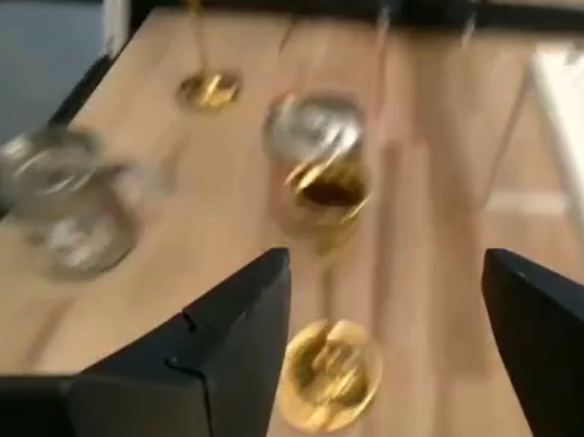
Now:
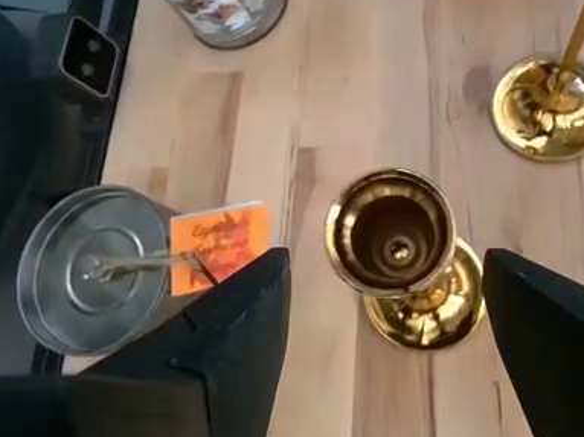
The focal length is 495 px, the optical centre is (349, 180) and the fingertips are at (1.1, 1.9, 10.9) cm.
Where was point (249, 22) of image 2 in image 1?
[89, 258]
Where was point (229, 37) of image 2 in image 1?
[68, 269]
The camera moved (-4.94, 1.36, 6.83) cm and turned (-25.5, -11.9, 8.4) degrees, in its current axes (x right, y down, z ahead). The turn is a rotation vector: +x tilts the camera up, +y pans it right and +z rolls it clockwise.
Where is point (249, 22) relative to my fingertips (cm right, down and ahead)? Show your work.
Match in image 1: (89, 258)
Lens distortion: small
With the camera's turn undone = (89, 258) rotated by (25.5, 11.9, -8.4) degrees = (204, 64)
Parallax in x = 204 - 249 = -45 px
Pixels from centre = 204 - 349 = -145 px
Depth = (focal length · move right - pixels from centre · move ahead) / parallax = (495 · (-4.94) - (-145) · 6.83) / (-45) = (-2445.3 - (-990.35)) / (-45) = -1454.95 / (-45) = 32.3 cm
Right of the camera ≈ -6.6 cm
Down from the camera ≈ -10.5 cm
From the fingertips = (right, down, depth) - fingertips = (-6.6, -10.5, 32.3) - (1.1, 1.9, 10.9) = (-7.7, -12.4, 21.4) cm
If I closed now, would that point be between the fingertips? no
